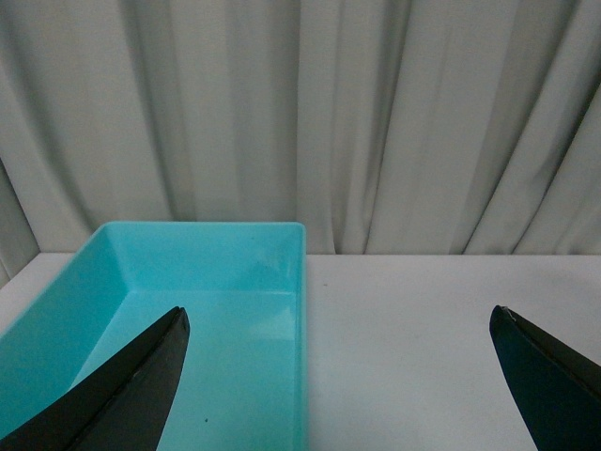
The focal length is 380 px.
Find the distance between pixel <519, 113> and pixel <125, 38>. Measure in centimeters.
46.5
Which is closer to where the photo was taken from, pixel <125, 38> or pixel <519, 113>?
pixel <125, 38>
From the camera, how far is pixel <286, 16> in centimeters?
39.4
